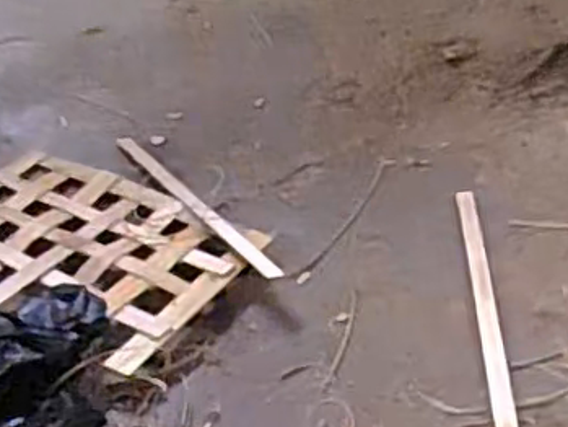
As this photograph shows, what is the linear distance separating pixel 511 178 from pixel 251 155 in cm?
29.9

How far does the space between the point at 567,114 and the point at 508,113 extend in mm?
70

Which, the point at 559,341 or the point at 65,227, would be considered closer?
the point at 559,341

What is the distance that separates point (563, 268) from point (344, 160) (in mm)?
288

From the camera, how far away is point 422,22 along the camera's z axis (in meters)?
1.37

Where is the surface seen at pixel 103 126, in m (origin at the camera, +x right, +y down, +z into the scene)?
(-0.225, -0.108, 1.200)

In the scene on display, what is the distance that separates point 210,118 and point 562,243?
460mm

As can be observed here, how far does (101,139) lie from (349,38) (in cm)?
38.9

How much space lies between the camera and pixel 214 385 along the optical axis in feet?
2.83

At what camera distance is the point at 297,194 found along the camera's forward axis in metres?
1.07

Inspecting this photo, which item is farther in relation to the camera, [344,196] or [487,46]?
[487,46]

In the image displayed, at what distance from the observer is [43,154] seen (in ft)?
3.77

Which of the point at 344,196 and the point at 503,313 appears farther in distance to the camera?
the point at 344,196

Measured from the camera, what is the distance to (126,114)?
1223 mm

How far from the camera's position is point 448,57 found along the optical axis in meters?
1.30

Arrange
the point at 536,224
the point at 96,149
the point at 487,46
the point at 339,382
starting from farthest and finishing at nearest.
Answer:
the point at 487,46 > the point at 96,149 > the point at 536,224 > the point at 339,382

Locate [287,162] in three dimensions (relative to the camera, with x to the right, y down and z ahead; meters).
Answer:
(0.004, -0.060, 1.123)

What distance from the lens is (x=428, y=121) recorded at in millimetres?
1183

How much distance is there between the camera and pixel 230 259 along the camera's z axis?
963 millimetres

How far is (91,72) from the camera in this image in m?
1.30

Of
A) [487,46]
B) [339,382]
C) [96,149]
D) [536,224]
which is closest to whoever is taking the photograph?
[339,382]

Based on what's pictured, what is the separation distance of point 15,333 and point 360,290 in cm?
33.0

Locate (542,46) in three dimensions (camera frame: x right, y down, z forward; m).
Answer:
(0.349, -0.225, 1.303)
